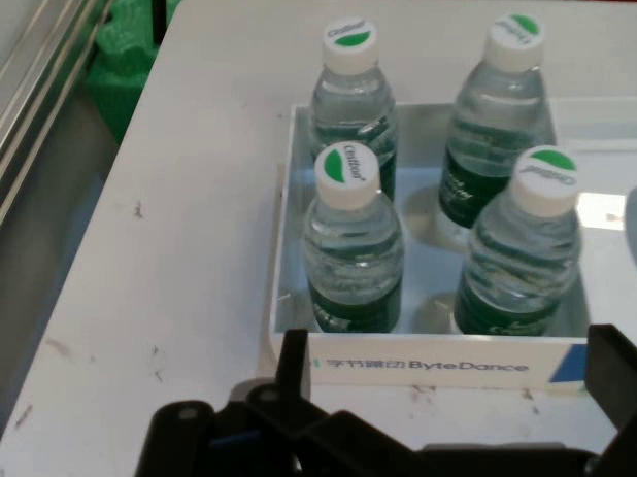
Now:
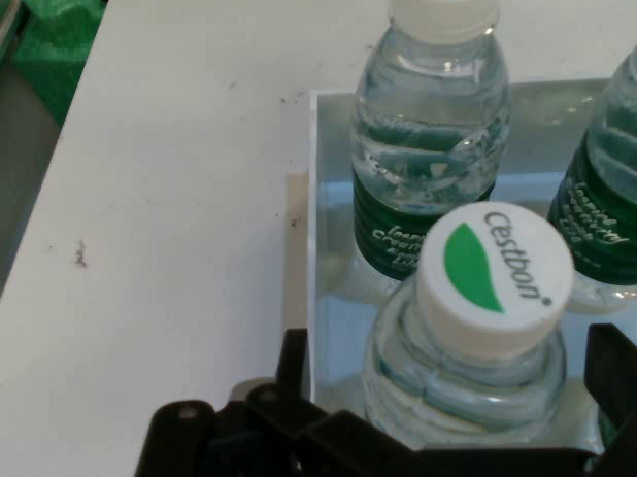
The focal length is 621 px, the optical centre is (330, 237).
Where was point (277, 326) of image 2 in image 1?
[265, 258]
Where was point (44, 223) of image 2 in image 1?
[114, 190]
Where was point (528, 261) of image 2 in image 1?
[358, 164]
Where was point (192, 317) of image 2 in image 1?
[210, 251]
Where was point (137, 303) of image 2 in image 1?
[174, 241]
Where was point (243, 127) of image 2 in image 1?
[251, 132]
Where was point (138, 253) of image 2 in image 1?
[176, 211]
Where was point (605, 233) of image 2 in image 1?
[460, 192]
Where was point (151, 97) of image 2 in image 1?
[188, 110]
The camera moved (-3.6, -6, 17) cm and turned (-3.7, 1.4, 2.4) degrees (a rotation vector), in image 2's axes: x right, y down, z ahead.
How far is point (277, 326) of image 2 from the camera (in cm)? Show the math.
In image 1: (265, 258)
Lens distortion: small
Without the rotation = (265, 258) rotated by (3.7, -1.4, -2.4) degrees = (250, 221)
Shift in y = 221 - 326 = -105 px
Pixels from centre = 221 - 237 = -16 px
Depth = (focal length · move down - pixels from centre · move ahead) / shift = (621 · (-6) - (-16) · 17) / (-105) = (-3726 - (-272)) / (-105) = -3454 / (-105) = 32.9 cm
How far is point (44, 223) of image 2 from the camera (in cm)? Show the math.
In image 1: (114, 190)
Lens distortion: small
Without the rotation = (114, 190) rotated by (3.7, -1.4, -2.4) degrees = (93, 158)
Shift in y = 158 - 223 = -65 px
Pixels from centre = 158 - 237 = -79 px
Depth = (focal length · move down - pixels from centre · move ahead) / shift = (621 · (-6) - (-79) · 17) / (-65) = (-3726 - (-1343)) / (-65) = -2383 / (-65) = 36.7 cm
